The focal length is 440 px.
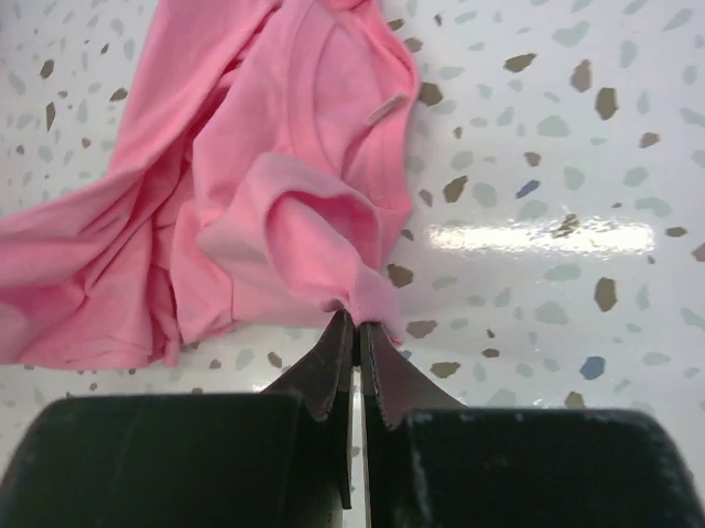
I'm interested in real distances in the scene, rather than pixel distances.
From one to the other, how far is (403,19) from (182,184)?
198 mm

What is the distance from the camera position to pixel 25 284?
278 mm

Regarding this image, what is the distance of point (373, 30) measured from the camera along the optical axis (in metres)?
0.29

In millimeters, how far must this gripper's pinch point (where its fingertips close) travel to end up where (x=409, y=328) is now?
150

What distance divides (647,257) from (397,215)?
15.3cm

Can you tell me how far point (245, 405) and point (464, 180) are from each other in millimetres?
276

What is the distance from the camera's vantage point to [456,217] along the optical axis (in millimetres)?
289

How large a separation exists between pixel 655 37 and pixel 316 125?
0.702ft

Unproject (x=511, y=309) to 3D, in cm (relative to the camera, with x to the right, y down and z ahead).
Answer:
(9.6, 2.5, 27.6)

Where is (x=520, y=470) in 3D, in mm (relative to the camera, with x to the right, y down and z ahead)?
(11, 14, 30)

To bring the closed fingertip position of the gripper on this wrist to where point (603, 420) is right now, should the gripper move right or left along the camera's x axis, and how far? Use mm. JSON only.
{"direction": "right", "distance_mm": 20}

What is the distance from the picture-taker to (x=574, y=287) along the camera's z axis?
26.7 centimetres

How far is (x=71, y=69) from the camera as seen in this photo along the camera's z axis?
38.9 centimetres

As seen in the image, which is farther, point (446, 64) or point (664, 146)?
point (446, 64)

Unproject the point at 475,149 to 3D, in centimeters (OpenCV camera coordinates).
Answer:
(7.6, -8.1, 28.8)

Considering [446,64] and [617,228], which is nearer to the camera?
[617,228]

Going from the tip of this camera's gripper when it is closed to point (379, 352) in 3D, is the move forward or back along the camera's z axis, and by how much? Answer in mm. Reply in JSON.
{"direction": "back", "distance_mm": 46}

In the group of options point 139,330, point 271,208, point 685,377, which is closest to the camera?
point 271,208

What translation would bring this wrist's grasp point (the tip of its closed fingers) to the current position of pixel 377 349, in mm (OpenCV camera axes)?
(5, 1, -44)

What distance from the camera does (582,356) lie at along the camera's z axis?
263 millimetres

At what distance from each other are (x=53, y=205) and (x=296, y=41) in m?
0.18

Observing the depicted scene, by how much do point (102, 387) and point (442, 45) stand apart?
14.92 inches

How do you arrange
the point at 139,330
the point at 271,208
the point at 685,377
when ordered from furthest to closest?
the point at 139,330 → the point at 685,377 → the point at 271,208

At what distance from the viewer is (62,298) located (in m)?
0.30

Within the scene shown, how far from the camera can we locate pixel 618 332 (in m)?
0.26

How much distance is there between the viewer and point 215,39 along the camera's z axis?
0.877 feet
